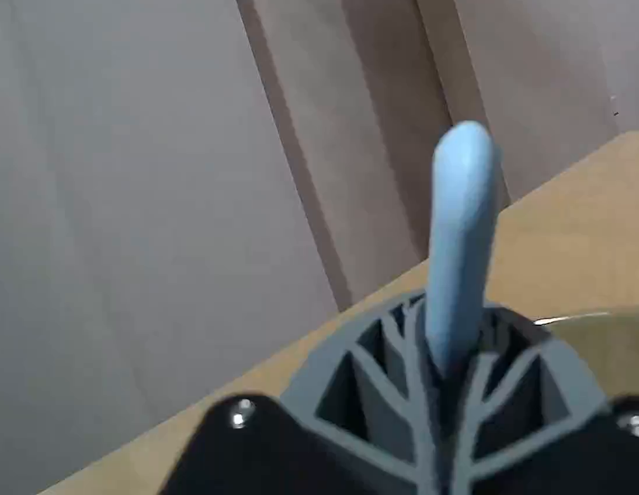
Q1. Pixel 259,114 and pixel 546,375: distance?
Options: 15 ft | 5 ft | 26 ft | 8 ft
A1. 5 ft

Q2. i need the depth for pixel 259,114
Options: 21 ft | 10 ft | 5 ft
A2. 5 ft

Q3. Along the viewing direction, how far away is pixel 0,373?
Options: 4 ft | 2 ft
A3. 4 ft

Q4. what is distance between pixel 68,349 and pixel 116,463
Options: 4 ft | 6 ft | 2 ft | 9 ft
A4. 4 ft

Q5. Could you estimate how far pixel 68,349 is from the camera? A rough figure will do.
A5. 5 ft

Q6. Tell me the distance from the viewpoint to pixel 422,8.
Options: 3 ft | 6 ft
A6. 6 ft

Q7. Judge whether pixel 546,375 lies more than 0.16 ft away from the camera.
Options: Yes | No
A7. Yes

